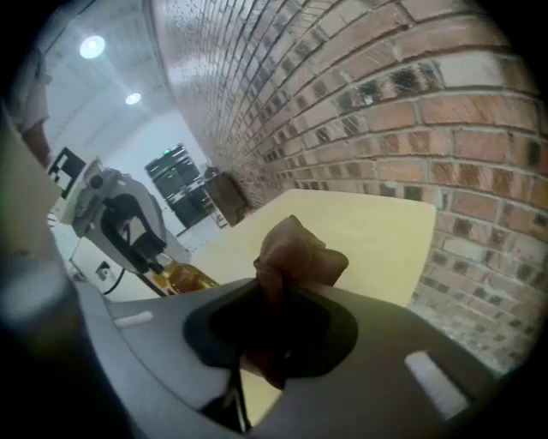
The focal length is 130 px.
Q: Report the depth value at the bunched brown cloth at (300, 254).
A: 0.099 m
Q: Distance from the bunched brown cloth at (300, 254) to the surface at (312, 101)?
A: 0.413 m
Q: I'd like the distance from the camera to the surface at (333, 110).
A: 0.266 m
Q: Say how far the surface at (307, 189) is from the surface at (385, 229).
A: 0.397 m
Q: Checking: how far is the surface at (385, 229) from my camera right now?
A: 0.214 m
